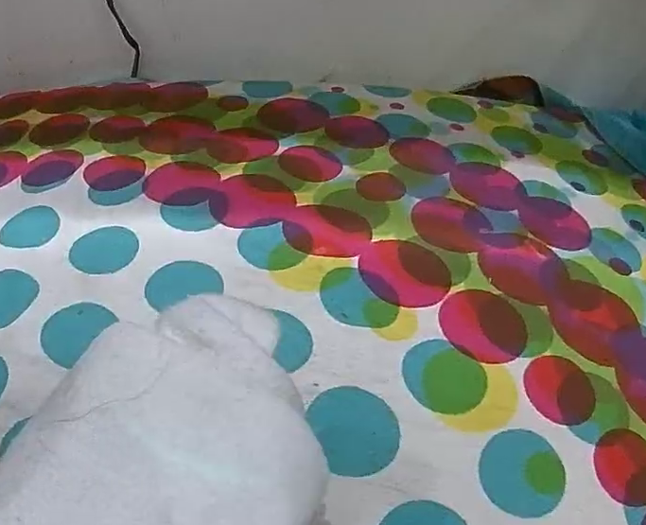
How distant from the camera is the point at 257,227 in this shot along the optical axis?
197 mm

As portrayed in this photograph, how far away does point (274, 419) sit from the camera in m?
0.087

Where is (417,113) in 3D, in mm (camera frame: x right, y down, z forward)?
(47, -69, 266)

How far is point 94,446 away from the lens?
78 millimetres

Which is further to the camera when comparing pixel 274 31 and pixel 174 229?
pixel 274 31

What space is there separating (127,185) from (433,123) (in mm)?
137

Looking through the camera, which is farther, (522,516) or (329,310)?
(329,310)

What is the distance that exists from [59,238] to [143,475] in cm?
13.8

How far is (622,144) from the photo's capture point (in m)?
0.259

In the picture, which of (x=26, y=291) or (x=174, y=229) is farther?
(x=174, y=229)

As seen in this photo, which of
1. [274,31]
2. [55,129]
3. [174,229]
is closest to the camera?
[174,229]

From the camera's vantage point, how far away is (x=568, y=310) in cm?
17.8

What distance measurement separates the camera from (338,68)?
0.287 meters

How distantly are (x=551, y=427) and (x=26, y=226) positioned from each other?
0.188 meters

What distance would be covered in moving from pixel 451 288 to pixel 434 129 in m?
0.099

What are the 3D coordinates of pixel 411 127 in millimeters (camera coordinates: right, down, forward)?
(42, -60, 255)

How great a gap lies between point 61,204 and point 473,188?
15.8 cm

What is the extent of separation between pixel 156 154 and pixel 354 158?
8.0 cm

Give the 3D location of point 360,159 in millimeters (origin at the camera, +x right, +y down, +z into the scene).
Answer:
(16, -41, 232)

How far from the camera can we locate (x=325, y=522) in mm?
123

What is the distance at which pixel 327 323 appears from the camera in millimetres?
167

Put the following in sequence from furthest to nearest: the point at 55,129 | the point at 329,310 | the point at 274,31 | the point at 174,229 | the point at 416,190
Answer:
1. the point at 274,31
2. the point at 55,129
3. the point at 416,190
4. the point at 174,229
5. the point at 329,310

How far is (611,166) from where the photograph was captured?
249 mm
